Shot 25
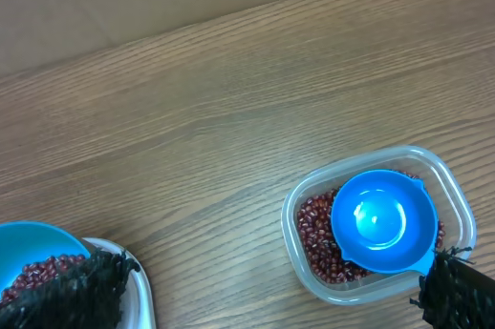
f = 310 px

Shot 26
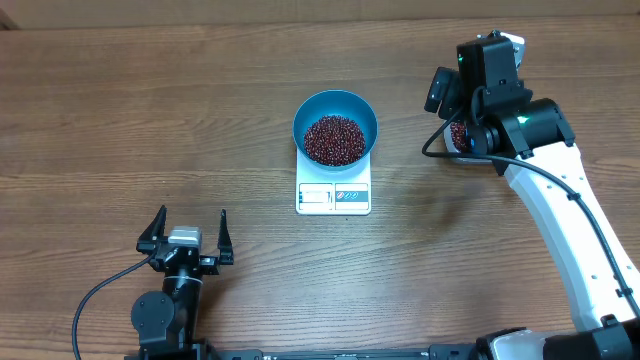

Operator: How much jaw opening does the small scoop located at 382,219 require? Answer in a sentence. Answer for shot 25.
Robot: Edge to edge, the small scoop located at 382,219 spans 0.089 meters.
